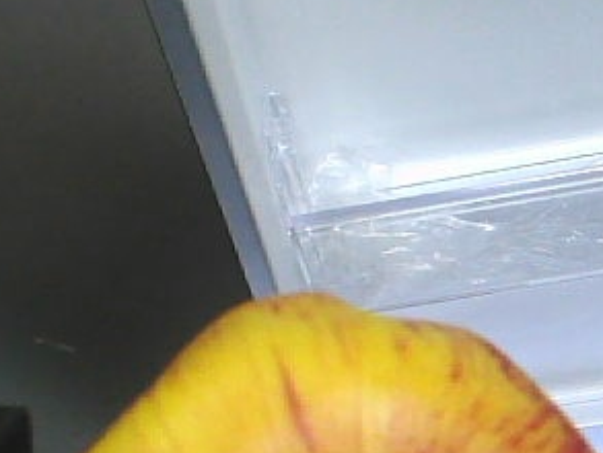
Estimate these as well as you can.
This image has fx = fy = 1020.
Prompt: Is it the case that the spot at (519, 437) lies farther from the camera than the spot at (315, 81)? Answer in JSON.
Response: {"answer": false}

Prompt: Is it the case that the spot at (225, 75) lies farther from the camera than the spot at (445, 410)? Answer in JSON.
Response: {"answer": true}

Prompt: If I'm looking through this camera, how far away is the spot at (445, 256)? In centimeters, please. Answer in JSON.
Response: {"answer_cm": 49.1}

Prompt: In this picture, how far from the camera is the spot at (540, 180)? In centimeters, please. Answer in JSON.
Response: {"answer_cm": 47.6}

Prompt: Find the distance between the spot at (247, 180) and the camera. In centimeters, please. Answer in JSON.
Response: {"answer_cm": 49.0}

